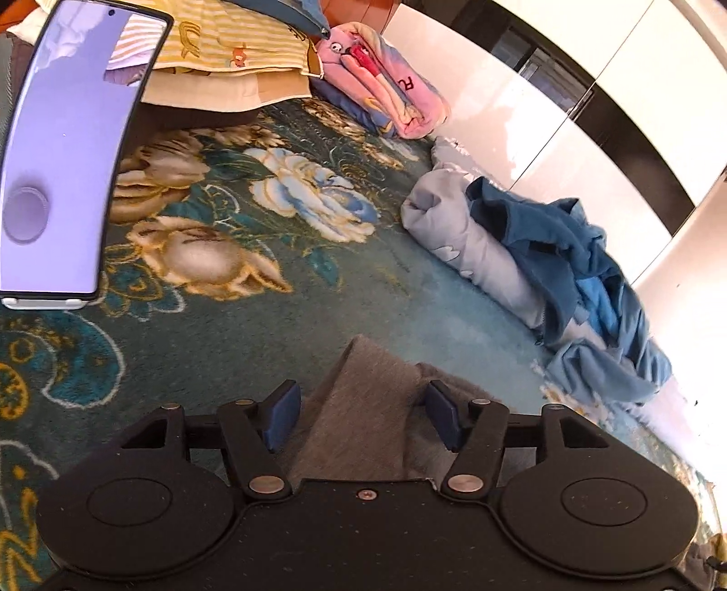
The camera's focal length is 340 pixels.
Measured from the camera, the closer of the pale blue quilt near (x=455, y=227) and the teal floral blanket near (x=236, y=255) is the teal floral blanket.
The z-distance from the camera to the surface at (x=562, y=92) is 3.216 m.
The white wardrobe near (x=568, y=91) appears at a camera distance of 3.158 m.
